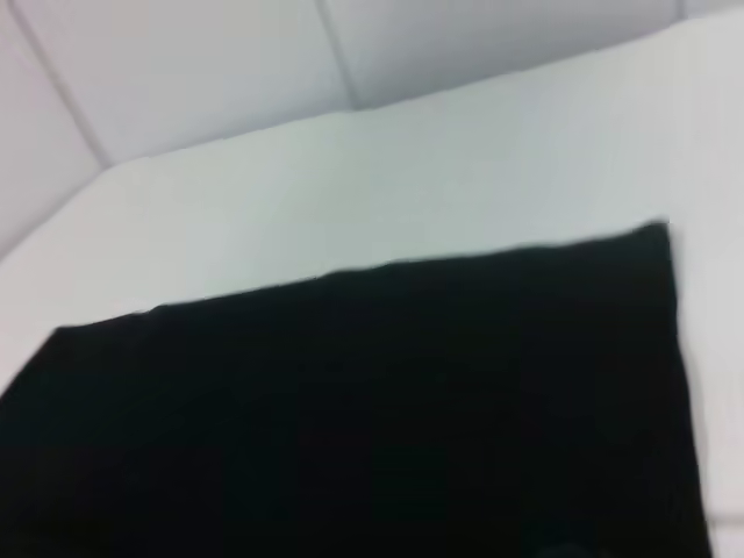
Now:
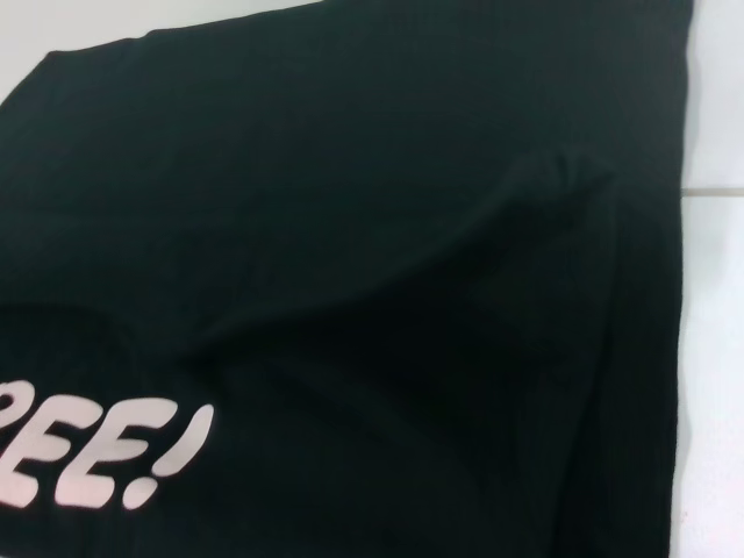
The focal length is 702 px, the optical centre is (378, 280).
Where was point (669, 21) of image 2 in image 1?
[656, 306]
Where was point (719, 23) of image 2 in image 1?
[705, 308]
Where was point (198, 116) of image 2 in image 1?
[208, 404]
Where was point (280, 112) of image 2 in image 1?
[291, 400]
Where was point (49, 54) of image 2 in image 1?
[56, 329]
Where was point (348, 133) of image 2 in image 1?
[360, 426]
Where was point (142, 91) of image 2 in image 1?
[151, 373]
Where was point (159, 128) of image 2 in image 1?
[170, 418]
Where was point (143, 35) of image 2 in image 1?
[149, 310]
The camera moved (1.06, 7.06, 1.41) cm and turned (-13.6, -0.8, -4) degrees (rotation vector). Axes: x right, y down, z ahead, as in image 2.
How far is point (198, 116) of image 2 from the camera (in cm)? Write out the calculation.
Same point in image 1: (208, 404)
Lens distortion: small
With the camera's turn undone = (208, 404) rotated by (13.6, 0.8, 4) degrees = (218, 224)
Parallax in y = 224 − 116 = 108 px
Pixels from centre = 224 − 280 = -56 px
Depth = (focal length × move down − pixels from centre × move ahead) / parallax = (702 × 7.06 − (-56) × 1.41) / 108 = (4956.12 − (-78.96)) / 108 = 5035.08 / 108 = 46.6 cm
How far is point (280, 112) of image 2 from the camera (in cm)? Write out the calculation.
Same point in image 1: (291, 400)
Lens distortion: small
With the camera's turn undone = (291, 400) rotated by (13.6, 0.8, 4) degrees = (300, 226)
Parallax in y = 226 − 112 = 114 px
Pixels from centre = 226 − 280 = -54 px
Depth = (focal length × move down − pixels from centre × move ahead) / parallax = (702 × 7.06 − (-54) × 1.41) / 114 = (4956.12 − (-76.14)) / 114 = 5032.26 / 114 = 44.1 cm
